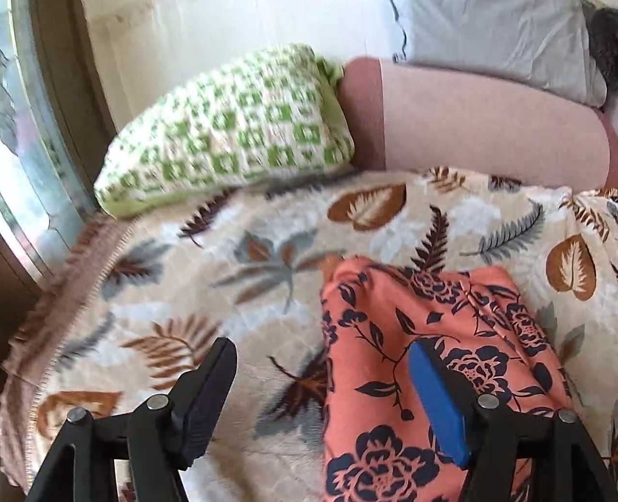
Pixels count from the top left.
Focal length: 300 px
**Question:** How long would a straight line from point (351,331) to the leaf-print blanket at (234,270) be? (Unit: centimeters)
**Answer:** 21.1 cm

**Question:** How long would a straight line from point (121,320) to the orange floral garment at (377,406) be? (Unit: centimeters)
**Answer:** 35.0 cm

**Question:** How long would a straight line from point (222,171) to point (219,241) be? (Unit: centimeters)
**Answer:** 13.0 cm

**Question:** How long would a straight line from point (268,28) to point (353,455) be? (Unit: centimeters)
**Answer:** 95.8 cm

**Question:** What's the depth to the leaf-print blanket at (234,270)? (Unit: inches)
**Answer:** 15.7 in

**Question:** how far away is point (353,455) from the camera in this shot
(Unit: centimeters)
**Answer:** 17.2 cm

